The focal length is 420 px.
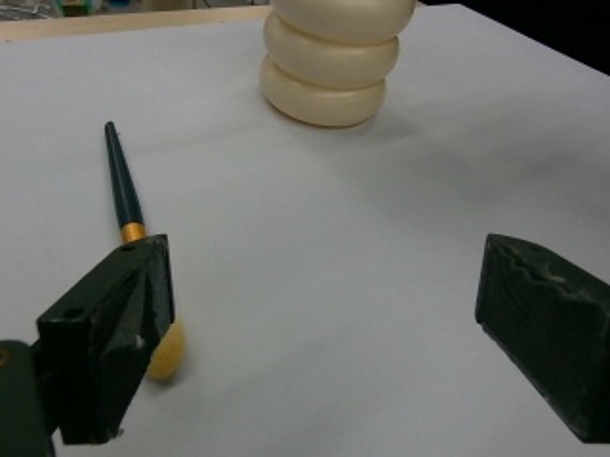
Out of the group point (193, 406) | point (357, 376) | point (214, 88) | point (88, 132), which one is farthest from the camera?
point (214, 88)

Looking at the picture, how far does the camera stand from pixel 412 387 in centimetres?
18.9

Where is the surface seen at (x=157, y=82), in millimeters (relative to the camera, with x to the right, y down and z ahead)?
(-120, -118, 330)

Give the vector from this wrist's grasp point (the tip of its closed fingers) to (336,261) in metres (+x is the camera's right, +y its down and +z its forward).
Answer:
(0.011, 0.011, 0.119)

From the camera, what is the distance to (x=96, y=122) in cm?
28.0

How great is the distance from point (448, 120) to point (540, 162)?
8.2 centimetres

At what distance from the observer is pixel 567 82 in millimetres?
474

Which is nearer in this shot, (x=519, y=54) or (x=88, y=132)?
(x=88, y=132)

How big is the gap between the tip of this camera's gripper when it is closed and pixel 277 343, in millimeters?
92

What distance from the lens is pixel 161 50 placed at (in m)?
0.368

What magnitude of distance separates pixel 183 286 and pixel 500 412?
0.158m

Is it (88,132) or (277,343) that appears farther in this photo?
(88,132)

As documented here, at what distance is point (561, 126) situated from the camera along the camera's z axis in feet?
1.308

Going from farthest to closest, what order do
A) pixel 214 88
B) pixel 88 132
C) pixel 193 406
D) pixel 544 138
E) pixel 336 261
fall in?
pixel 544 138 → pixel 214 88 → pixel 88 132 → pixel 336 261 → pixel 193 406

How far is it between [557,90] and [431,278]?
0.349 metres

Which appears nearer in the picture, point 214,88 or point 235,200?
point 235,200

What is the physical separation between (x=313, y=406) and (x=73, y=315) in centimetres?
13.1

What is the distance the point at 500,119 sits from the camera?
38.9 cm

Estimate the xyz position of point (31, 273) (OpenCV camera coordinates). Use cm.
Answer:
(-13.0, 2.1, 19.2)

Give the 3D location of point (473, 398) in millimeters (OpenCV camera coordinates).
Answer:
(77, 78, 190)

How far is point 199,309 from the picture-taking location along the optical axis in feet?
0.642

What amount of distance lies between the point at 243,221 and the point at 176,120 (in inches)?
4.33

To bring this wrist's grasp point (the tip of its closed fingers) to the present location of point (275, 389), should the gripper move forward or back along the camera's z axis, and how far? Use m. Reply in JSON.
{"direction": "forward", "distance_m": 0.062}

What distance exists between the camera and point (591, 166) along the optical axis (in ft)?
1.170

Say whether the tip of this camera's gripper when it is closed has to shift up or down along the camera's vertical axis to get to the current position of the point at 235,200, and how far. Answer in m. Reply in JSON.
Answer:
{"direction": "up", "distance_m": 0.024}

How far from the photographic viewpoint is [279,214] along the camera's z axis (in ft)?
0.823

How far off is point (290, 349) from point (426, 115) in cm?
26.3
